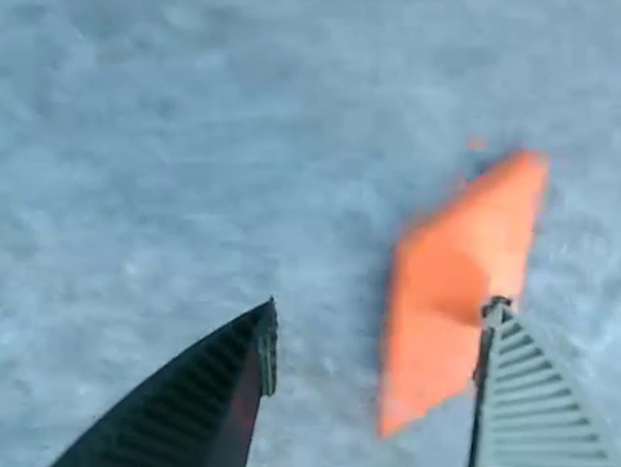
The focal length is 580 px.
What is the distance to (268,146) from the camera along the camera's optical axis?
0.125 meters

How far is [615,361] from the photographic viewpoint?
14.4 centimetres

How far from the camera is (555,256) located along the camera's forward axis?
0.439 ft

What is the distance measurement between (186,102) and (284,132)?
21 millimetres

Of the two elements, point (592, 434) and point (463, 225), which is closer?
point (592, 434)

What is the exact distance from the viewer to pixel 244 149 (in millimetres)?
125

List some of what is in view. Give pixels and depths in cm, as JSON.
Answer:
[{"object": "orange parallelogram", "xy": [455, 271], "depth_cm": 13.2}]

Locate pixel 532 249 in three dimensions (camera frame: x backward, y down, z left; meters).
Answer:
(-0.133, 0.004, -0.050)

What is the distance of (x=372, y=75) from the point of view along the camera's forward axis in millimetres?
120

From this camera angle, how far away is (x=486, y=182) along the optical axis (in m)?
0.127

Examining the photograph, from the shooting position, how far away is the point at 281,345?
0.465 ft

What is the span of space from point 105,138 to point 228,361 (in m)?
0.055

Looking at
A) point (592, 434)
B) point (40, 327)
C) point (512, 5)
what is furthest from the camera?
point (40, 327)

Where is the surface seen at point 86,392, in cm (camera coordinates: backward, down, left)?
(-14.7, 4.0, 5.7)

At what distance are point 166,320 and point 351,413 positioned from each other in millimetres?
52

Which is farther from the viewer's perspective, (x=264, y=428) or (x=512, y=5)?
(x=264, y=428)

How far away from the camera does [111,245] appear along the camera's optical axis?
5.21 inches
